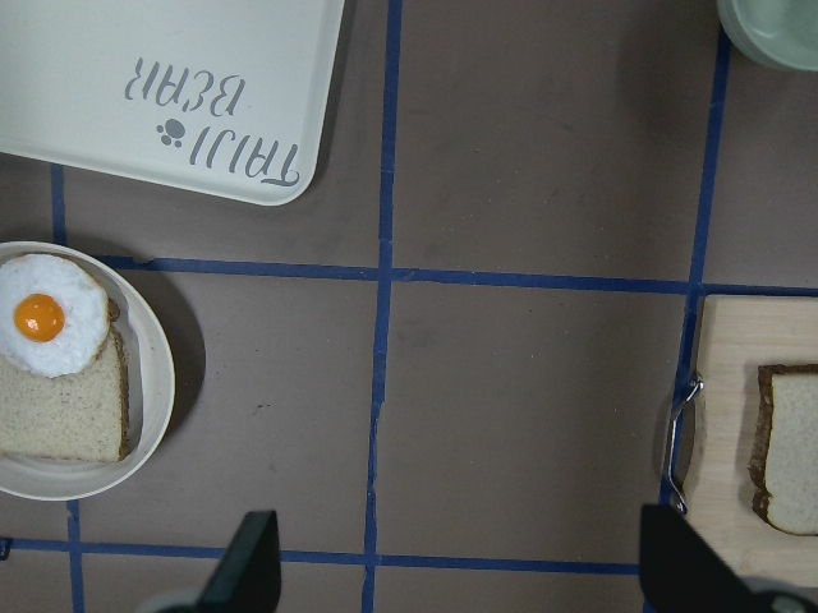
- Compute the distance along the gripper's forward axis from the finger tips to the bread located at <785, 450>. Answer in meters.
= 0.280
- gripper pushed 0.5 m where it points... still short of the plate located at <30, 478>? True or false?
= false
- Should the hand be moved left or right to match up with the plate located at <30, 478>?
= left
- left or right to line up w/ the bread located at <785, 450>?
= right
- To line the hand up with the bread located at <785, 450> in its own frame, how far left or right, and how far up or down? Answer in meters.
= 0.269 right / 0.082 down
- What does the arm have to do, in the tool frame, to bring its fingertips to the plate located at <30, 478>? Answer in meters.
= 0.310 left / 0.109 down / 0.289 forward
